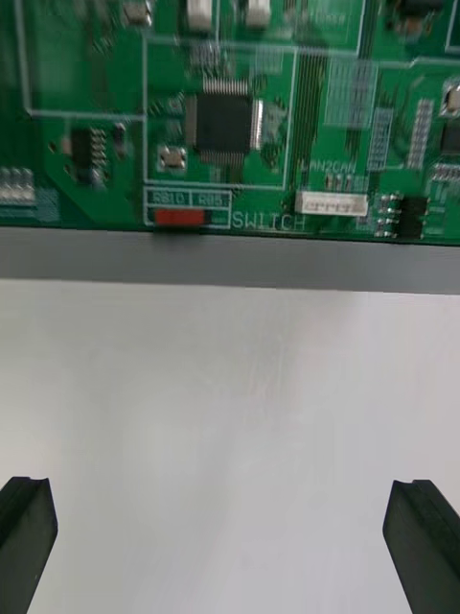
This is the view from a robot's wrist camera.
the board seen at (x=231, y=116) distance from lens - 2.7 inches
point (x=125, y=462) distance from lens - 9.2 inches
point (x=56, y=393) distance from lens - 8.8 inches
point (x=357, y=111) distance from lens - 2.7 inches
